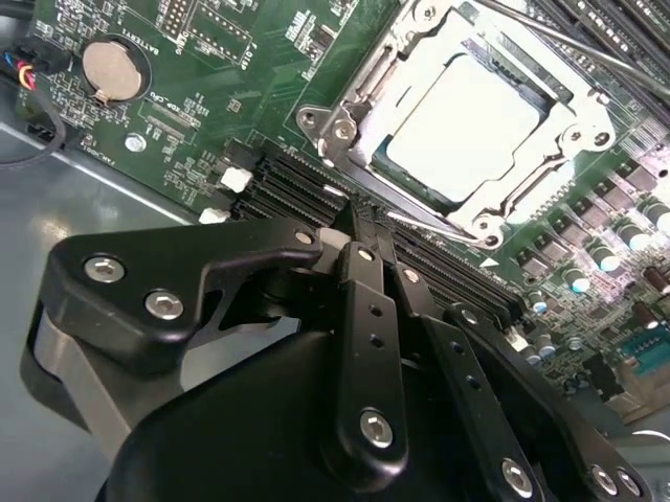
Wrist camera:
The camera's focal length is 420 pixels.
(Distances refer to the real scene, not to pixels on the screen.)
Prompt: The point at column 659, row 135 to the point at column 344, row 196, how far? Roughly is fine. Write numbers in words.
Response: Twelve centimetres

Prompt: Please tell me the depth of the point at column 108, row 221 as seen from the camera. Roughly is fine. Write numbers in words.
Response: Sixteen centimetres

Prompt: Where along the depth axis is the point at column 414, row 355, counting from the camera? Roughly is fine. Write numbers in words.
Response: Ten centimetres

Prompt: At what distance from the camera does the point at column 533, row 140 appear? Roughly is fine. Write numbers in words.
Response: Fifteen centimetres

Prompt: Which one is farther, camera-wise: the point at column 550, row 310 or the point at column 84, row 159?
Response: The point at column 550, row 310

Prompt: What depth does the camera see the point at column 659, row 135 at? Roughly is fine. Write numbers in words.
Response: Fifteen centimetres

Prompt: distance from camera to the point at column 344, row 196? Roughly is fine. Write numbers in words.
Response: Seventeen centimetres

